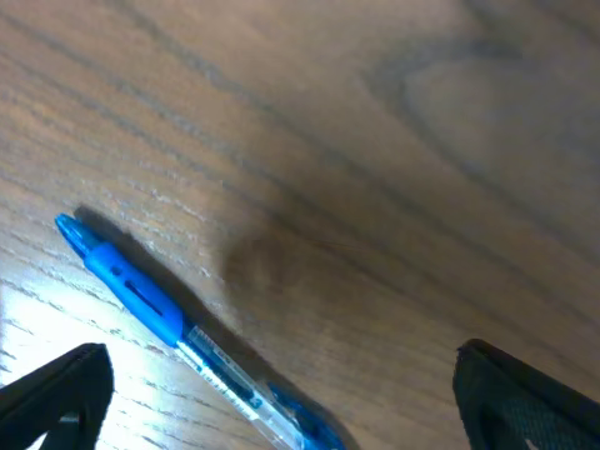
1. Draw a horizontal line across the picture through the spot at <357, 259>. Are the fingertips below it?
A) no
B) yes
B
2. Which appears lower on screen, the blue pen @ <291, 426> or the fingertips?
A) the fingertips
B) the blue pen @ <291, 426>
B
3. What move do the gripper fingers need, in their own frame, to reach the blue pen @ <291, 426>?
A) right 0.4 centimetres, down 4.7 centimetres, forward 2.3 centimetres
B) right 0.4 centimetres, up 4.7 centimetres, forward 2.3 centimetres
A
